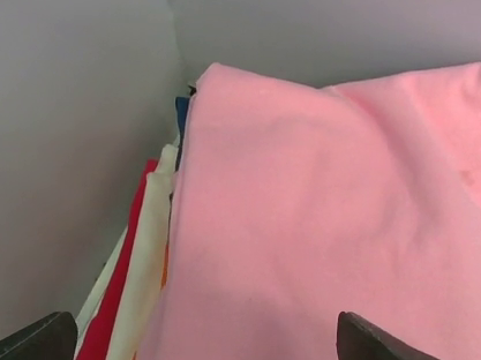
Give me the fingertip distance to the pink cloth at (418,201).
It's 5.3 inches.
